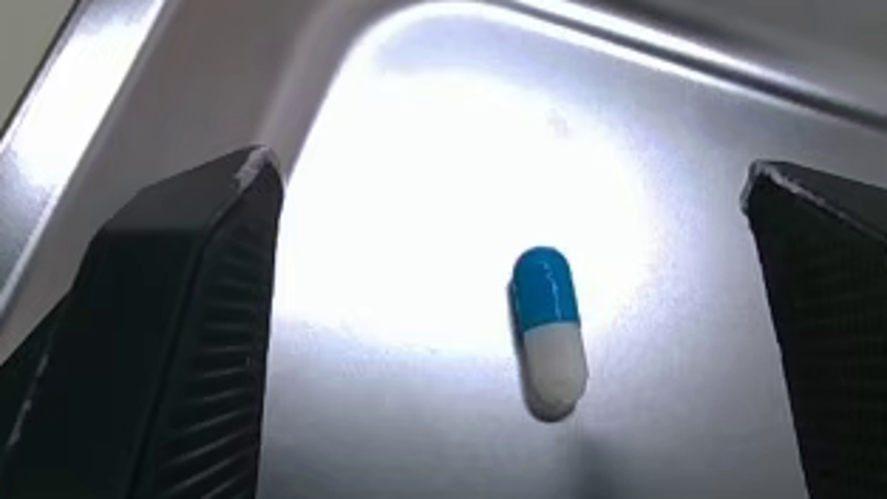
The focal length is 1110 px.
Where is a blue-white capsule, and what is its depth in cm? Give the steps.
Position in the image: (548, 318)
Opposite edges: (535, 251), (562, 416)
Span in pixels = √((562 − 535)² + (416 − 251)²) = 167 px
True span ≈ 2.0 cm
Distance from the camera = focal length × true span / span in pixels = 1110 × 2.0 / 167 = 13.3 cm
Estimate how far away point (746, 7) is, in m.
0.156
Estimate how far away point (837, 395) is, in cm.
8.4
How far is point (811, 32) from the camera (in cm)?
15.5
